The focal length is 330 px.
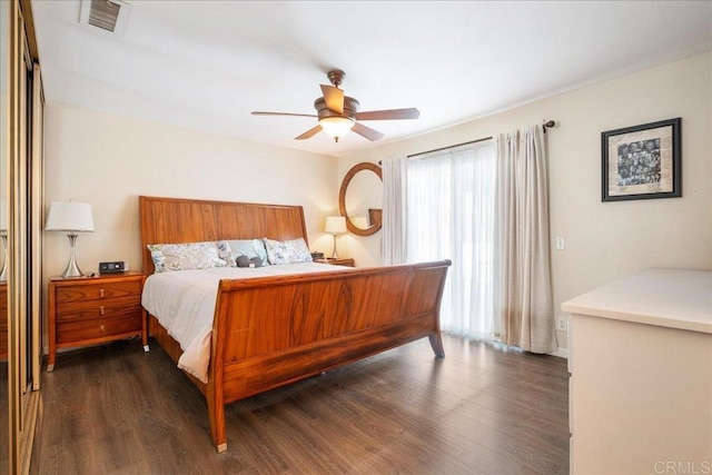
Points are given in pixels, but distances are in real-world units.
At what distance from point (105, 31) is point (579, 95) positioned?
377 cm

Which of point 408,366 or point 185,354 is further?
point 408,366

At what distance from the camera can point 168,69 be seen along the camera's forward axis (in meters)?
2.66

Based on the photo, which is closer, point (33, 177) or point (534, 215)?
point (33, 177)

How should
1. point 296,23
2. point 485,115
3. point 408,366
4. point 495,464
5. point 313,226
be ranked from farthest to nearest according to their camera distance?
1. point 313,226
2. point 485,115
3. point 408,366
4. point 296,23
5. point 495,464

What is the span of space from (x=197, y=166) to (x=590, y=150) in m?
4.31

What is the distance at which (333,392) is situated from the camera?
2.51 metres

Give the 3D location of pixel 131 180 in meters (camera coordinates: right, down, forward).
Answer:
(-2.55, -0.65, 3.76)

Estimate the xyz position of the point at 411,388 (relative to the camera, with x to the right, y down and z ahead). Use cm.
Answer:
(43, 117, 256)

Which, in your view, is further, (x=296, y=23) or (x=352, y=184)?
(x=352, y=184)

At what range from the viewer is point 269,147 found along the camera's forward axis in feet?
16.2

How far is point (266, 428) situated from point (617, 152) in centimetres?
342

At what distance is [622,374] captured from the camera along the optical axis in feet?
3.59

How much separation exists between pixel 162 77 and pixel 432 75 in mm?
2267

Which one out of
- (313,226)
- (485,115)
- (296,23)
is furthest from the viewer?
(313,226)

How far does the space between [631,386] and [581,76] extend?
2705mm

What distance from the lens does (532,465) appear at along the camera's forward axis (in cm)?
171

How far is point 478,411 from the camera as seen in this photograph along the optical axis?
2.24m

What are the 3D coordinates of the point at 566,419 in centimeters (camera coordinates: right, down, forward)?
(134, 116, 210)

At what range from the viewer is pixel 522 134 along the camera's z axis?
3316 mm

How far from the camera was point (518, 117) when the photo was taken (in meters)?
3.41

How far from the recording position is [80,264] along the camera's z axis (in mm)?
3463

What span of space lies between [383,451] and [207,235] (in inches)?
131
